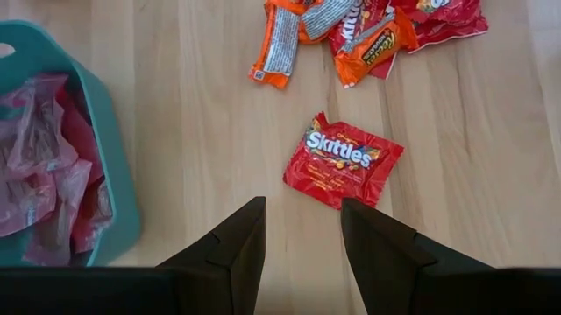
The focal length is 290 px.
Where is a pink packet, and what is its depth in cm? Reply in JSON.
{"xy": [47, 250], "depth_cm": 25.8}
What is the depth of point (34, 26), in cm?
21.0
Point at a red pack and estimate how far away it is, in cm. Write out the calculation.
Position in the image: (344, 160)
Edges: (299, 143), (383, 184)
Size in the image = sqrt((383 - 299)^2 + (184 - 143)^2) = 93 px
Actual size ≈ 8.2 cm
Depth = focal length * actual size / size in the image = 290 * 8.2 / 93 = 25.6 cm
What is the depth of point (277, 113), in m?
0.269
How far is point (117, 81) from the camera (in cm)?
28.8
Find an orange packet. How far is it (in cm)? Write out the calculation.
Position in the image: (390, 35)
Edges: (364, 31), (382, 61)
Size in the image = sqrt((382 - 364)^2 + (61 - 31)^2) = 35 px
Actual size ≈ 3.1 cm
Depth = focal length * actual size / size in the image = 290 * 3.1 / 35 = 25.7 cm
